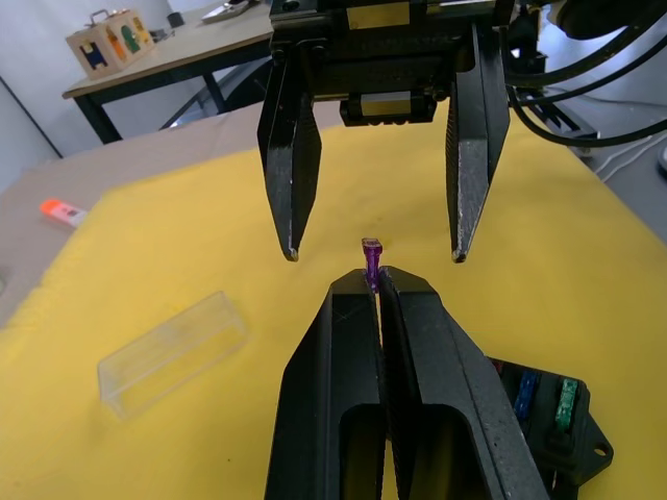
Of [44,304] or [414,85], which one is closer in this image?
[414,85]

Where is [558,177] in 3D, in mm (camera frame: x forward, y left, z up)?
(310, -172, 52)

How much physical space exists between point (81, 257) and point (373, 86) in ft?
1.245

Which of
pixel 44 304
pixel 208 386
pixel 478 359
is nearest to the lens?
pixel 478 359

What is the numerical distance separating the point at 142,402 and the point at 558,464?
227 mm

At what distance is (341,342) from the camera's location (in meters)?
0.068

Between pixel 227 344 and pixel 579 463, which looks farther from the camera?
pixel 227 344

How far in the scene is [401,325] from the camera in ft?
0.245

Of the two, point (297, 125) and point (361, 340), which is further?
point (297, 125)

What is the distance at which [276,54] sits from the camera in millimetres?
141

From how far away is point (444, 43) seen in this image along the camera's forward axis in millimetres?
130

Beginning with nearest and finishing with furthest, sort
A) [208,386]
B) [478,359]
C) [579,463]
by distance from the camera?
[478,359] < [579,463] < [208,386]

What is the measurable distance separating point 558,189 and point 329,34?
0.238 metres

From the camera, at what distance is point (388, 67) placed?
14.1 cm

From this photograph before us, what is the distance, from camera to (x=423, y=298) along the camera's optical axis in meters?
0.078

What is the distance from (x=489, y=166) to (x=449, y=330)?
64 mm

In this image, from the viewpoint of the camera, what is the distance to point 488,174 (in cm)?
11.7

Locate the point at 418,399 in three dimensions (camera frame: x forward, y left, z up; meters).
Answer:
(0.062, -0.013, -0.023)

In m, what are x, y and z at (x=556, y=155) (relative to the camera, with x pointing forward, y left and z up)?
(0.331, -0.181, 0.073)

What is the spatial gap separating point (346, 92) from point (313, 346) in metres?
0.110

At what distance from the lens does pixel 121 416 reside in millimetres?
252

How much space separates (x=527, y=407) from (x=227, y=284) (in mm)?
219

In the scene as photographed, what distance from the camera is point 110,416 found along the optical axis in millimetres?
254
